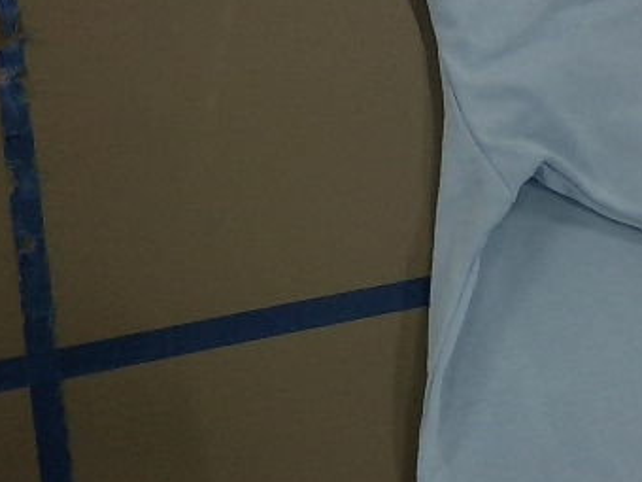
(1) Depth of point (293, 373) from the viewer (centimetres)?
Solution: 29cm.
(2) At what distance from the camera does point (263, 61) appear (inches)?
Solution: 13in.
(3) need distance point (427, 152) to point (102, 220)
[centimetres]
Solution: 12cm.
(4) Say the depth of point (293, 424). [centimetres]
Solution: 29cm.
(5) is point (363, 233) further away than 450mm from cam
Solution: No.
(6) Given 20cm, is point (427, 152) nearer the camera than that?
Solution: No.
